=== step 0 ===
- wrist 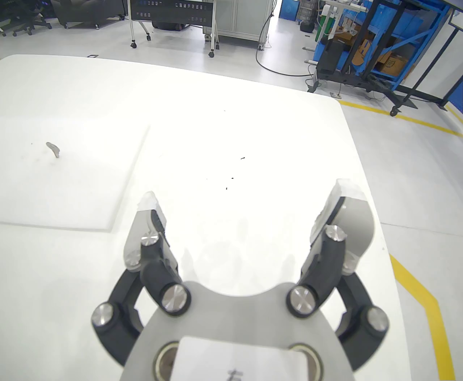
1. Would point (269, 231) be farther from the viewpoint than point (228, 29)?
No
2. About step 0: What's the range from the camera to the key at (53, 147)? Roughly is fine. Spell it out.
Twenty-four centimetres
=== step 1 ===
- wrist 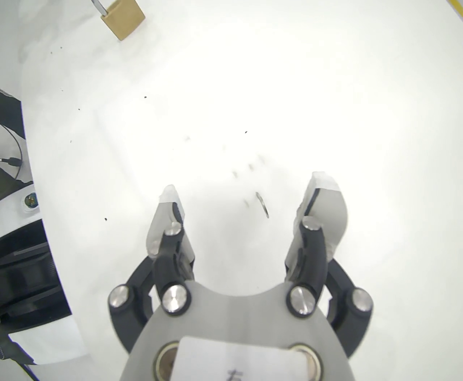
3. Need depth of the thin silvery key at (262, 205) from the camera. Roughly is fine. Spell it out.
Seventeen centimetres
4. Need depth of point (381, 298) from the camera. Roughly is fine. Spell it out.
Fifteen centimetres
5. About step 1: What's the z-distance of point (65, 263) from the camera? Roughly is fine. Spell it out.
Nineteen centimetres
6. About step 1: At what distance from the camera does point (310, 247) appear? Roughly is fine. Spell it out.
Seven centimetres
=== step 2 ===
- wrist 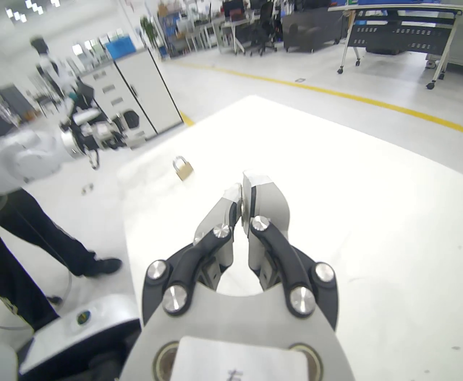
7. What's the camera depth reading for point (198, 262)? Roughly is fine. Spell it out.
Eight centimetres
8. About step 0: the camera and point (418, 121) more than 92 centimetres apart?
Yes
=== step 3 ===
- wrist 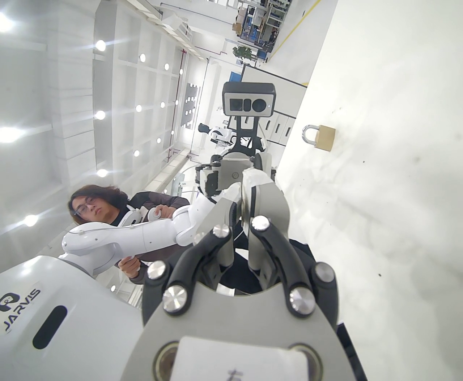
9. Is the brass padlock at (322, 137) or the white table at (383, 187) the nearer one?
The white table
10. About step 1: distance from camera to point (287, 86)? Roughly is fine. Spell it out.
Eighteen centimetres
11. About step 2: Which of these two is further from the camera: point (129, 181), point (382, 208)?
Point (129, 181)
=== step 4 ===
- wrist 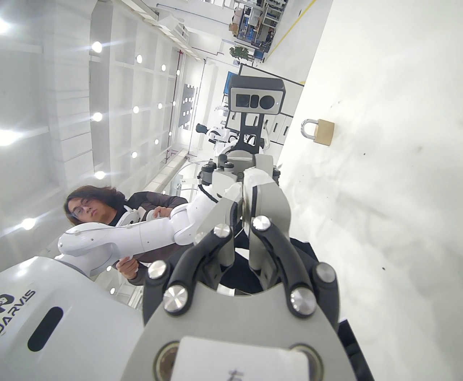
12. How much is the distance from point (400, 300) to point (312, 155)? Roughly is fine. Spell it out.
Twenty-nine centimetres
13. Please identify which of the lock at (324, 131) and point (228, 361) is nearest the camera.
Point (228, 361)
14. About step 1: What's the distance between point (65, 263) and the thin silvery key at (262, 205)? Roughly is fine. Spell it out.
Twenty-four centimetres
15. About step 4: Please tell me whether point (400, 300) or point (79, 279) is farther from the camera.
Point (79, 279)
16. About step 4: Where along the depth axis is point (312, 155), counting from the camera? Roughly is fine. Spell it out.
Thirty-nine centimetres
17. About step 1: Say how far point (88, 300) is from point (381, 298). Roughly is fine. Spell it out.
Thirty centimetres
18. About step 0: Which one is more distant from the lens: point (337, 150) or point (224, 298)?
Point (337, 150)
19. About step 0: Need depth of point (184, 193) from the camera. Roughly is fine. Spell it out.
Twenty-four centimetres
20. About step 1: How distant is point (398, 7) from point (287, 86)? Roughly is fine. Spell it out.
Seventeen centimetres
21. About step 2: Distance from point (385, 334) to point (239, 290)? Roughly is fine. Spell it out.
Eighteen centimetres
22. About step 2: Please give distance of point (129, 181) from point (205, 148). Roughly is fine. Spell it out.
Twenty-six centimetres
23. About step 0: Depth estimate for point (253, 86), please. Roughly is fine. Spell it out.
Forty-two centimetres
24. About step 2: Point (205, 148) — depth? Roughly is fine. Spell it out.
Fifty-three centimetres
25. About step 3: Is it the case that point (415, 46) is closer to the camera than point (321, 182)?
Yes
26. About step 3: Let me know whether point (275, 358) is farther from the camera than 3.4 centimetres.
Yes
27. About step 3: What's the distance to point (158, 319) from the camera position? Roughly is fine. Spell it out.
Five centimetres
